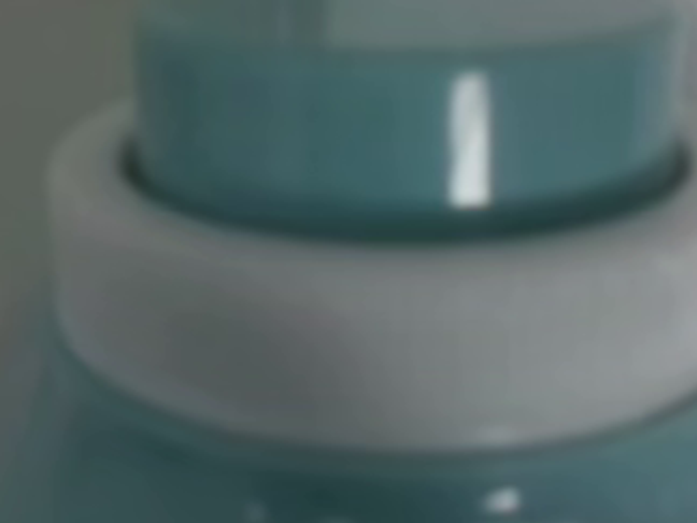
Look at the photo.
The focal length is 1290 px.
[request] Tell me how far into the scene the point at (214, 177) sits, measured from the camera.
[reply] 13.1 cm
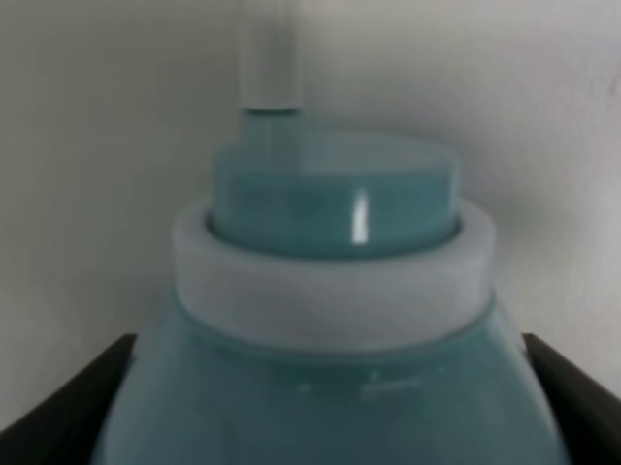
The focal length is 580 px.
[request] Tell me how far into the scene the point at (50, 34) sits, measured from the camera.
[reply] 12.8 cm
